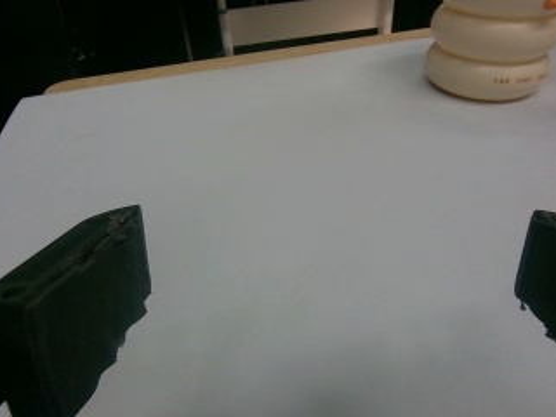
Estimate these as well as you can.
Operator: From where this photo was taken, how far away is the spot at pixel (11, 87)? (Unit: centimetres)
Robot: About 110.9 centimetres.
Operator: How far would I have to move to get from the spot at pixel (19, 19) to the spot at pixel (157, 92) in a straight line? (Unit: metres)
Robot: About 0.977 metres.
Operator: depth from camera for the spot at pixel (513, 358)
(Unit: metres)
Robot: About 0.143 metres.
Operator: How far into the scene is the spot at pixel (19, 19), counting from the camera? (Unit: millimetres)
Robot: About 1045 millimetres.
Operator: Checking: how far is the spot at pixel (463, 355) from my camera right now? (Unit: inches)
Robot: About 5.8 inches.
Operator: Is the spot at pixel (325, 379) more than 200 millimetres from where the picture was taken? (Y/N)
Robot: N.
